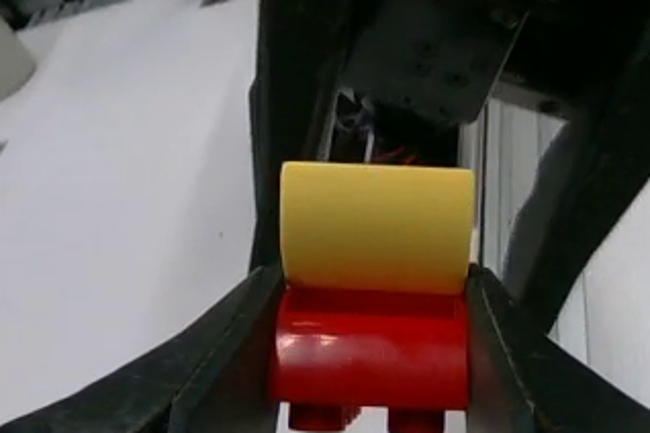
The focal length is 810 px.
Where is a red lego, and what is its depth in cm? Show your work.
Position in the image: (370, 346)
Opposite edges: (368, 406), (374, 290)
Span in pixels = √((374 − 368)² + (406 − 290)²) = 116 px
Physical span ≈ 1.9 cm
Depth = focal length × physical span ÷ span in pixels = 810 × 1.9 ÷ 116 = 13.3 cm
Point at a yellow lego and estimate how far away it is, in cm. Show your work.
Position in the image: (377, 223)
Opposite edges: (280, 223), (472, 232)
Span in pixels = √((472 − 280)² + (232 − 223)²) = 192 px
Physical span ≈ 3.2 cm
Depth = focal length × physical span ÷ span in pixels = 810 × 3.2 ÷ 192 = 13.5 cm
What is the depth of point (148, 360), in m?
0.097
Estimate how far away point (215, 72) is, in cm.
78.1
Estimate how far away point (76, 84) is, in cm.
86.0
